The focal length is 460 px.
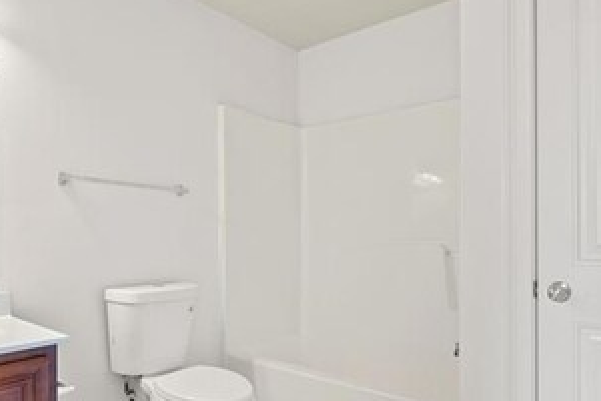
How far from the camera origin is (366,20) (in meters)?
2.96

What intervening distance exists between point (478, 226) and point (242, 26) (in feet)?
6.67

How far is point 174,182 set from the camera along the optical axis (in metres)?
2.51

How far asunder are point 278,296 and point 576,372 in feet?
6.36

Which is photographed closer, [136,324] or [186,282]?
[136,324]

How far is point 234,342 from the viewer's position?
2650 mm

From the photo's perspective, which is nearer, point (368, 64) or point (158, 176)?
point (158, 176)

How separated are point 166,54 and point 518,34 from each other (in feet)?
5.63

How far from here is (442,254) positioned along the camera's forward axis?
2.63m

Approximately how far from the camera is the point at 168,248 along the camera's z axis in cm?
244

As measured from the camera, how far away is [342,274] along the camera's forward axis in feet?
9.90

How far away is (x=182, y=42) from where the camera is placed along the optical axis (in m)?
2.62

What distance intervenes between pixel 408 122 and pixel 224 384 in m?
1.80

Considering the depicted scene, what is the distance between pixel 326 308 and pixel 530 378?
1.75 m

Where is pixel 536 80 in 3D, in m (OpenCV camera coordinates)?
(0.76, -0.37, 1.53)

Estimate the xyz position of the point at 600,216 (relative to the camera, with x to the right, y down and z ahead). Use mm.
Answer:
(898, 58, 1370)

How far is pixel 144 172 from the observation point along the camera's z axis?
93.5 inches

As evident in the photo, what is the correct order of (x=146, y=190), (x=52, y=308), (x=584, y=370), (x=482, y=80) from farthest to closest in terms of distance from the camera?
1. (x=146, y=190)
2. (x=52, y=308)
3. (x=482, y=80)
4. (x=584, y=370)

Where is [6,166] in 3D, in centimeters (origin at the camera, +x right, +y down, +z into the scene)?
(-116, -12, 191)

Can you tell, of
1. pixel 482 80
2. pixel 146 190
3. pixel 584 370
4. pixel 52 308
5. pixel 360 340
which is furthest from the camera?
pixel 360 340

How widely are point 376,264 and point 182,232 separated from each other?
119cm

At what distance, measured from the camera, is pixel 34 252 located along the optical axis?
76.6 inches

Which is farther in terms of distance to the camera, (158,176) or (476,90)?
(158,176)
